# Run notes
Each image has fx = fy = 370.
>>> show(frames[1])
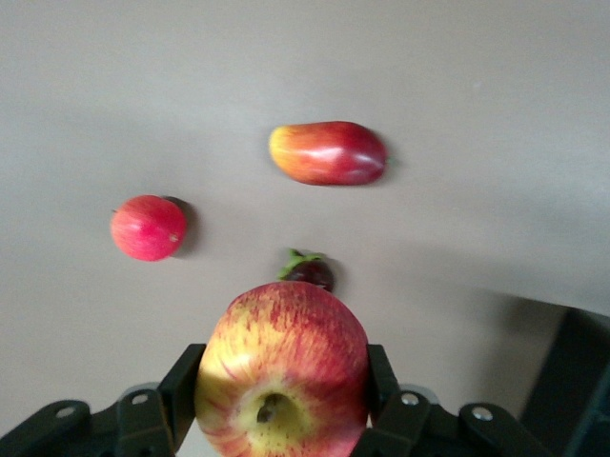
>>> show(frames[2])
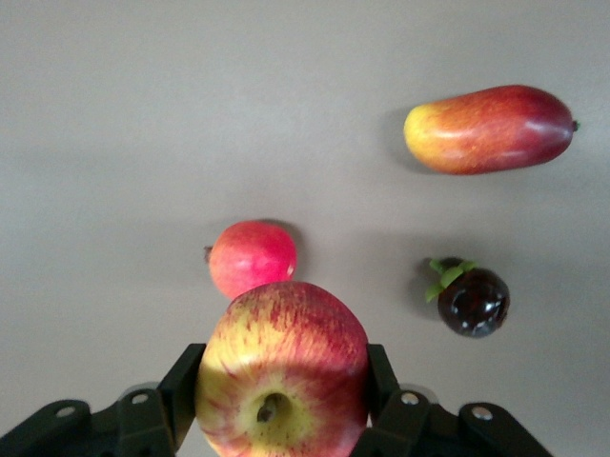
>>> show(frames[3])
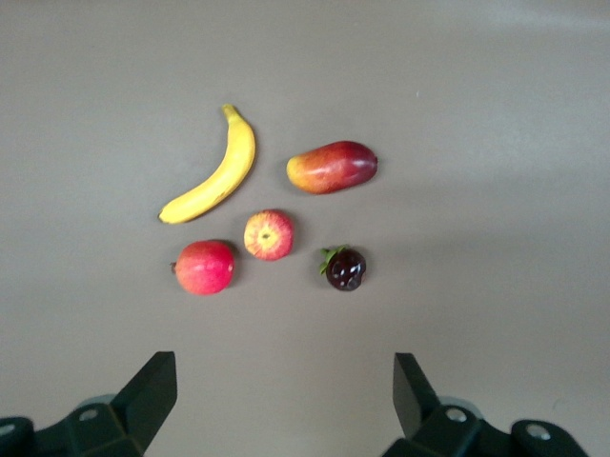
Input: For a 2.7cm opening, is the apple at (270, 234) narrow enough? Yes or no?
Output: no
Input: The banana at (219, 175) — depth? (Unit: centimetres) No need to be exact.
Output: 51
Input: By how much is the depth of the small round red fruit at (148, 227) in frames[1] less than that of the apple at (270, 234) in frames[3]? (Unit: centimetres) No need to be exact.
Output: 9
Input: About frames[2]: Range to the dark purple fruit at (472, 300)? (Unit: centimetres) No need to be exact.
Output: 30
